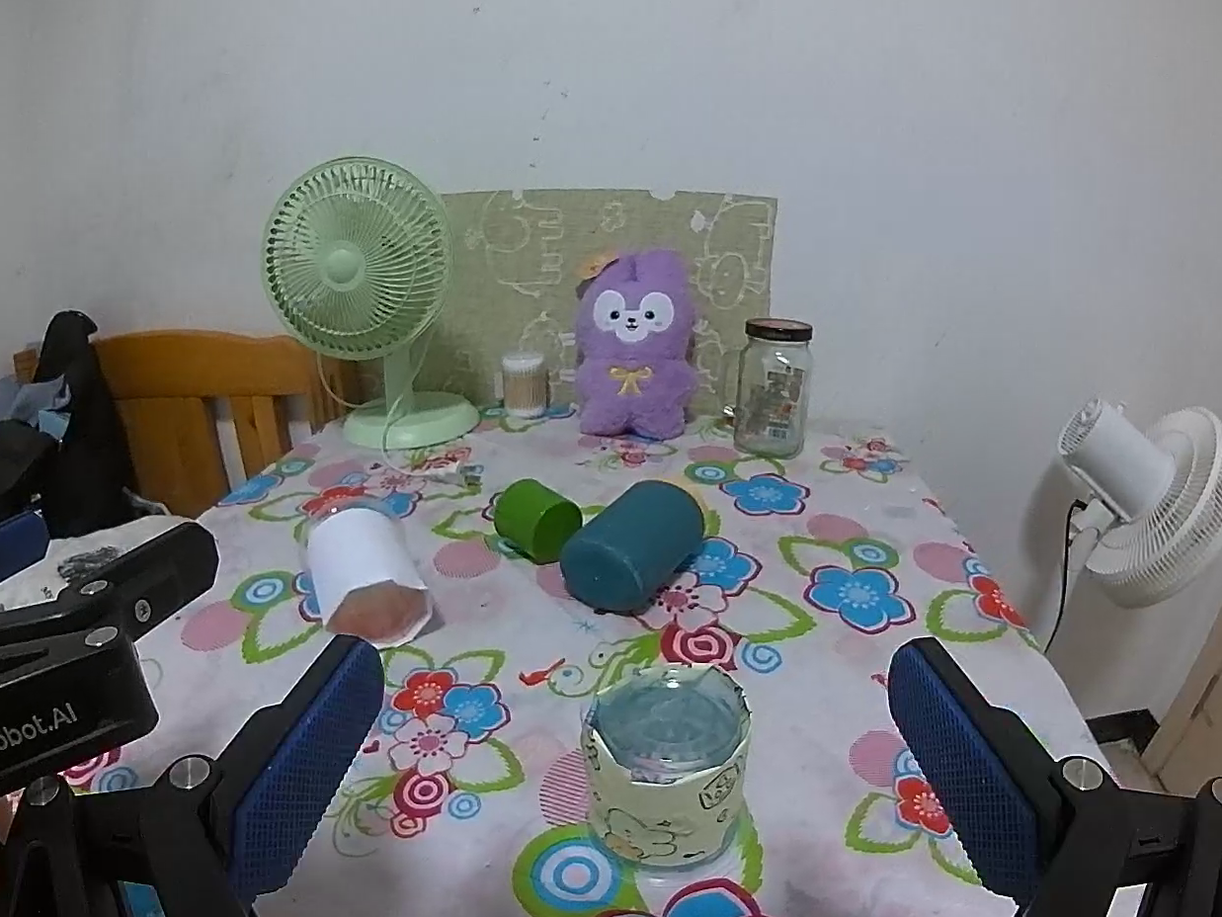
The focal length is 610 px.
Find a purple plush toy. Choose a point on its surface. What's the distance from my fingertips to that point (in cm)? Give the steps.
Where the fingertips would meet: pixel (639, 636), depth ≈ 12.9 cm
Purple plush toy: pixel (636, 309), depth ≈ 67.7 cm
Forward = object depth - fingertip depth = 67.7 - 12.9 = 54.8 cm
Right of the fingertips ≈ 0.2 cm
Down from the fingertips ≈ -21.7 cm
Straight-line distance = √(forward² + right² + down²) = √(54.8² + 0.2² + (-21.7)²) = 58.9 cm
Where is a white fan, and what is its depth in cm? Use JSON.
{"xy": [1135, 478], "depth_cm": 56.7}
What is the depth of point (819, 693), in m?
0.317
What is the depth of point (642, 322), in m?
0.672
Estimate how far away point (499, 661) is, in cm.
34.2
